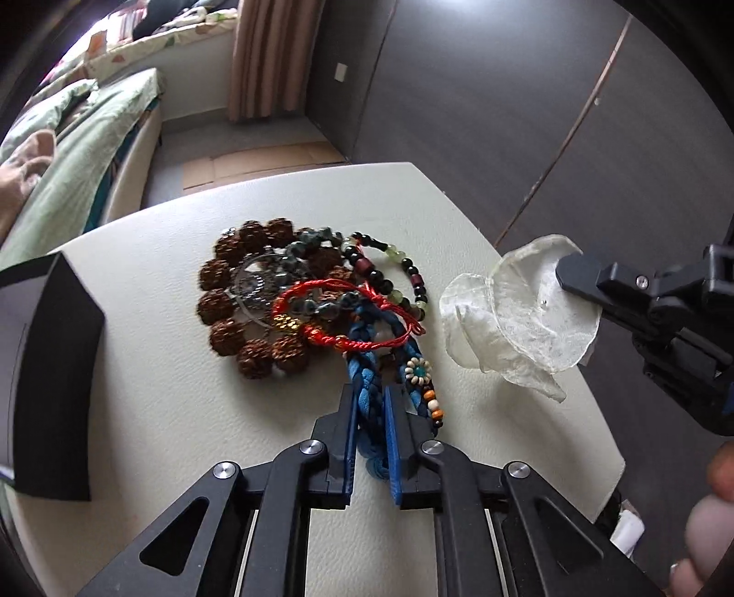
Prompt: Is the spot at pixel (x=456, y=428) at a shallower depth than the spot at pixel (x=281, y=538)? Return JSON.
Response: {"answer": false}

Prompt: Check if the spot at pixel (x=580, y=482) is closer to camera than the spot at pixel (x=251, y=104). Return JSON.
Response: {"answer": true}

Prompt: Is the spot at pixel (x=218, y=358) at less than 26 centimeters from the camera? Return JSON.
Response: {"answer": true}

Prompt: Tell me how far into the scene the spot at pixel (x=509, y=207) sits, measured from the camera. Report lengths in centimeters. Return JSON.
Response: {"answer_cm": 53.0}

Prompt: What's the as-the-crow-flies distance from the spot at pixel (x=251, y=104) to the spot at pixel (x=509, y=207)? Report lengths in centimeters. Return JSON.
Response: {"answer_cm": 133.1}

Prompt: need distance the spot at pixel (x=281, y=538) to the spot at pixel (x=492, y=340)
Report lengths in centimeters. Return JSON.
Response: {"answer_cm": 10.2}

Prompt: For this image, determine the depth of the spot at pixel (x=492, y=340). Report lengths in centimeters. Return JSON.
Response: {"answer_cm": 10.9}

